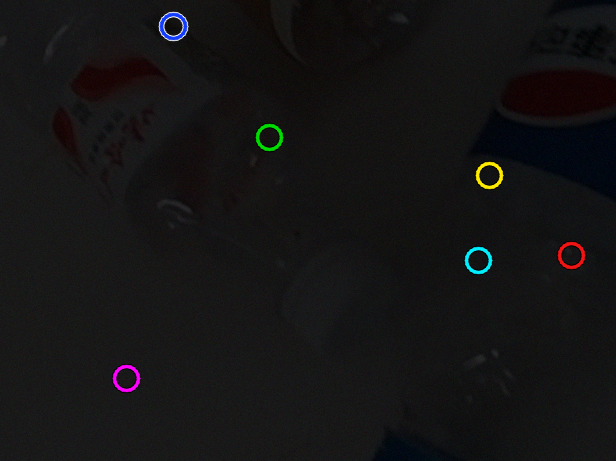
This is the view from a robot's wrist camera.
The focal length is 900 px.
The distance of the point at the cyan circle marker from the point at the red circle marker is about 2.3 centimeters.
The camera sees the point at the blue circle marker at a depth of 29.1 centimeters.
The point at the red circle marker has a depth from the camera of 22.7 centimeters.
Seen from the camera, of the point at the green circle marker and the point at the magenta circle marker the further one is the point at the magenta circle marker.
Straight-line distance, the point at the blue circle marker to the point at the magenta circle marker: 12.2 centimeters.
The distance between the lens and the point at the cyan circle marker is 23.4 centimeters.
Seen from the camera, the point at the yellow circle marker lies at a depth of 24.0 centimeters.
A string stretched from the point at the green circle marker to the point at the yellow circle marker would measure 6.6 centimeters.
